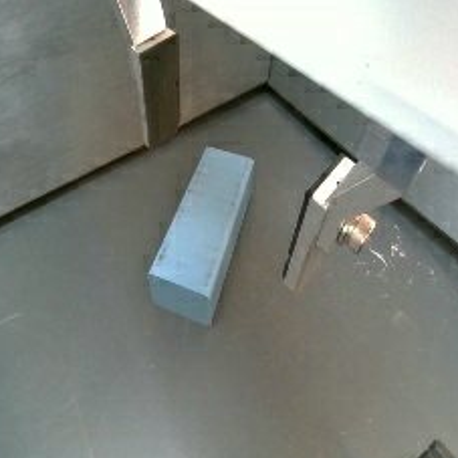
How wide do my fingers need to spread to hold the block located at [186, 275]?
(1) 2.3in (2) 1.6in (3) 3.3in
2
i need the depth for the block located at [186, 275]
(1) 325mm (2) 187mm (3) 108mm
2
